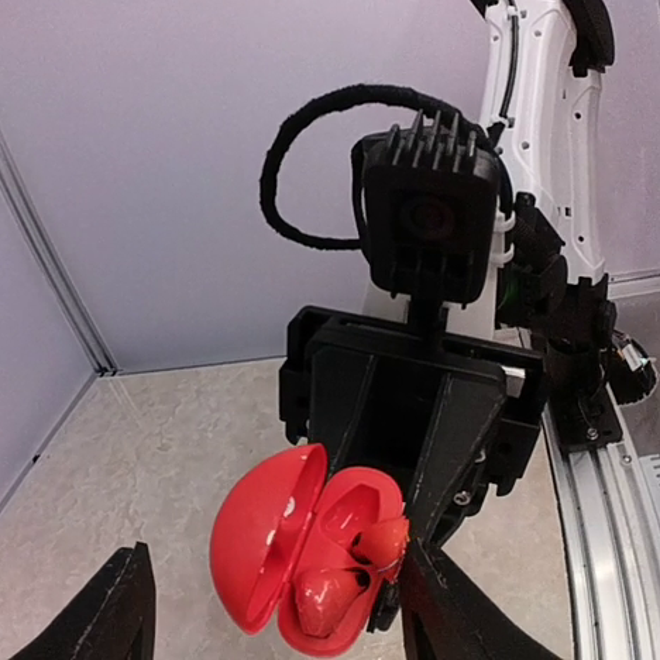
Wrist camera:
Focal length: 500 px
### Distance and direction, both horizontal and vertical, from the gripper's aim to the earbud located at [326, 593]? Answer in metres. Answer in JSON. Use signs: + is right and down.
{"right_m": 0.011, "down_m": 0.006}

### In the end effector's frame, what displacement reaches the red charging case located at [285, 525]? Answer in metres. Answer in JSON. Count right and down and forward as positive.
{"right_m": 0.002, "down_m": -0.002, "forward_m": 0.010}

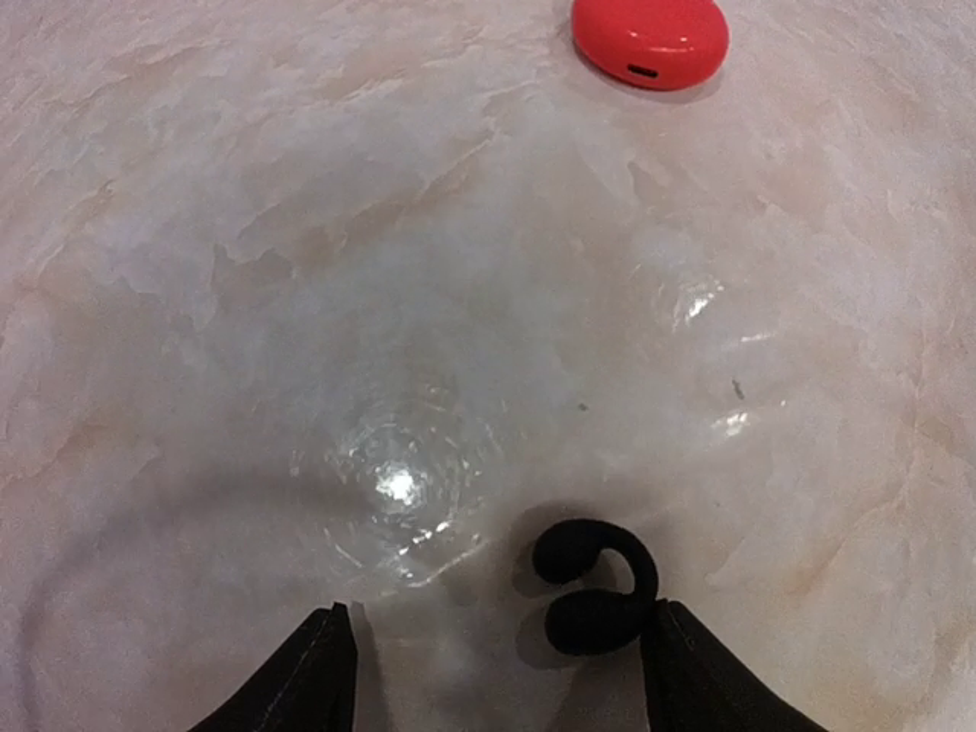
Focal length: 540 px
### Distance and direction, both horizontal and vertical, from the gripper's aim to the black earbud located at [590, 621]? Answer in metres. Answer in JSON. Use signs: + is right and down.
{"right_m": 0.018, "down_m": -0.001}

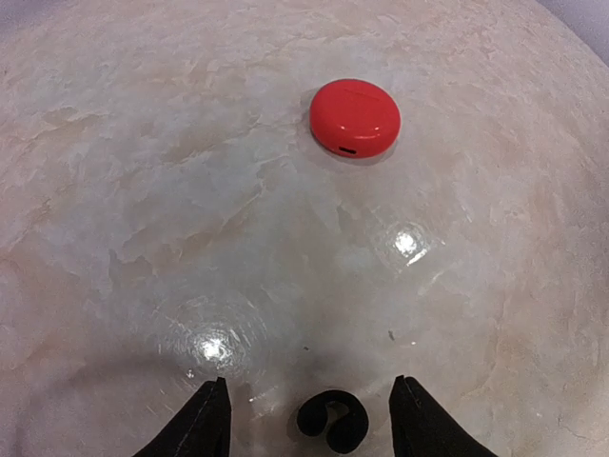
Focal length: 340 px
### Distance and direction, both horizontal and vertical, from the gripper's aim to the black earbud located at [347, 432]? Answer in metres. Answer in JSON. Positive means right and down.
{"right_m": 0.015, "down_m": 0.036}

